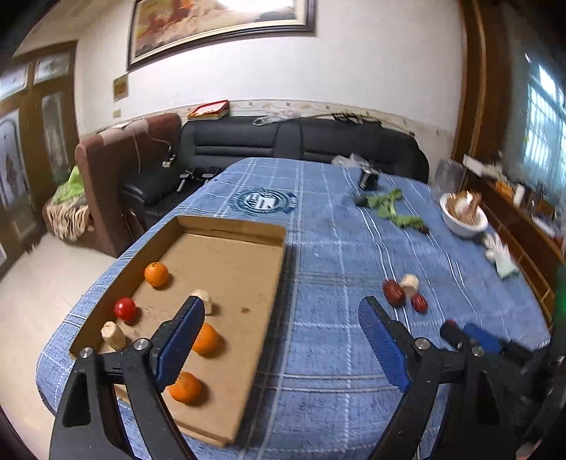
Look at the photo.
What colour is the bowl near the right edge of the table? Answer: The bowl is white.
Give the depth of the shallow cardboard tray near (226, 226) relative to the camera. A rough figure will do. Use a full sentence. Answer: The depth of the shallow cardboard tray near (226, 226) is 358 mm.
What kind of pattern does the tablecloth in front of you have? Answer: The tablecloth has a grid of pale lines, like a check pattern.
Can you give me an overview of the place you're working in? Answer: I'm at a cloth-covered table in a room with seating along the far wall and a framed picture above it. A shallow tray holding several small round items sits on the left of the table, and more small items, some greenery and a bowl are on the right. There is a door with glass panels on the left and a window on the right.
